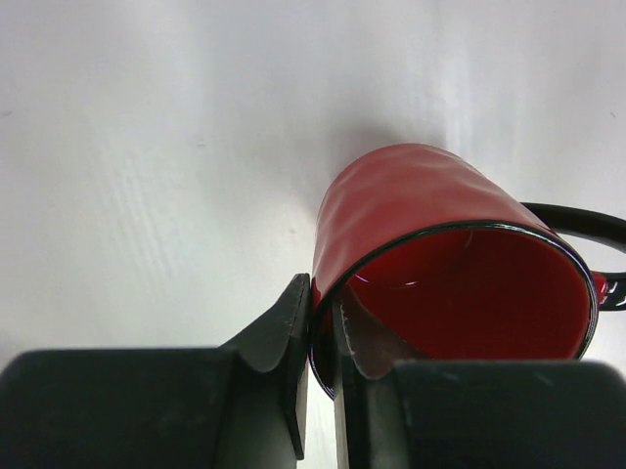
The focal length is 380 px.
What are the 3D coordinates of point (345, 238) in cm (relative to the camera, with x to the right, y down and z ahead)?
(0.9, 0.1, 12.1)

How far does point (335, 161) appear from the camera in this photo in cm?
20.4

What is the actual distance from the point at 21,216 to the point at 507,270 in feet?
0.776

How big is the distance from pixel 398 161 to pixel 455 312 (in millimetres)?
71

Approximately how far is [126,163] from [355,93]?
0.120 metres

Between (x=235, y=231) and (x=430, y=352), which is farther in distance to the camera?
(x=235, y=231)

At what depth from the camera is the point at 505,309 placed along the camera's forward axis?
153 millimetres

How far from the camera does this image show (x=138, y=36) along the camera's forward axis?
17.0 centimetres

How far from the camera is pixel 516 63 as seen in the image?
0.636 feet

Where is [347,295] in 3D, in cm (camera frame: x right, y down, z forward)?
(0.9, 1.8, 11.6)

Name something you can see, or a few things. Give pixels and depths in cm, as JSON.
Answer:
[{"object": "mug", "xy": [430, 225], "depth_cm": 10.2}]

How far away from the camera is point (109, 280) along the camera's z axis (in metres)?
0.216

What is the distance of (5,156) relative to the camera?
0.183m

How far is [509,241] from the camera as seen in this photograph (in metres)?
0.158

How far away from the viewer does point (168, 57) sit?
0.572 feet

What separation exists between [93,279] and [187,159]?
0.090 m

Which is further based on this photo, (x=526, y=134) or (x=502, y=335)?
(x=526, y=134)

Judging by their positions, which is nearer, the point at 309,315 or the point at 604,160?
the point at 309,315
